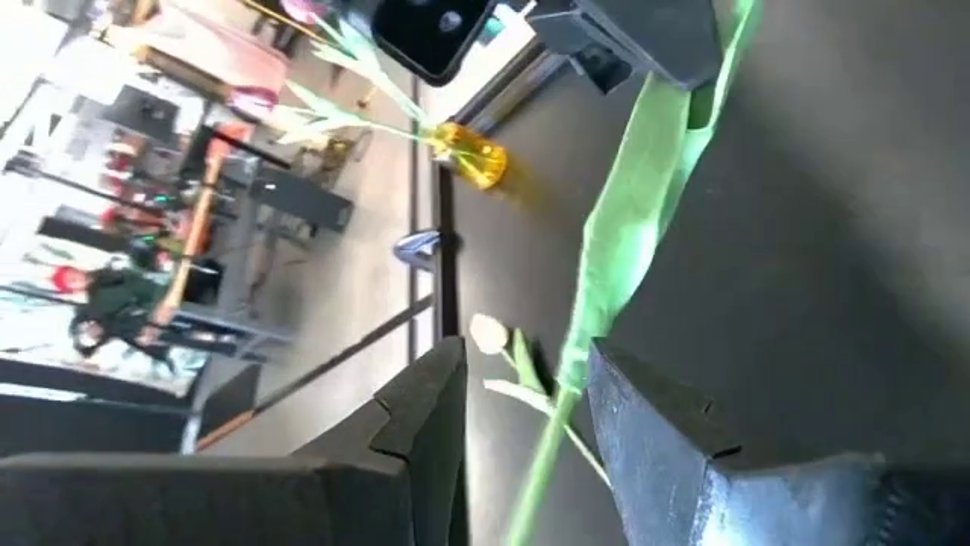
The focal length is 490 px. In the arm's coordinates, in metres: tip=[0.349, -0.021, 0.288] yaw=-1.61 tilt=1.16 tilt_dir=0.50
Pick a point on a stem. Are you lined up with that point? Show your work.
Stem: at (608, 288)
Spot straight below the gripper: (907, 491)
Offset right in the image ≈ 0.011 m (measured in the arm's xy plane; from this camera angle, the point appears left of the landing spot)
Offset up in the image ≈ 0.019 m
Image right, in the arm's axes = (cos(yaw), sin(yaw)) = (cos(-1.61), sin(-1.61)) = (-0.039, -0.999)
Image up, in the arm's axes = (-sin(yaw), cos(yaw)) = (0.999, -0.039)
Move = offset right · image right + offset up · image up = 0.011 · (-0.039, -0.999) + 0.019 · (0.999, -0.039) = (0.019, -0.012) m
Goal = tip + move = (0.349, -0.021) + (0.019, -0.012) = (0.368, -0.033) m
Distance to move = √(0.019² + (-0.012)²) = 0.022 m
Lined up (within 0.02 m)? 0.022 ≥ 0.02, so no
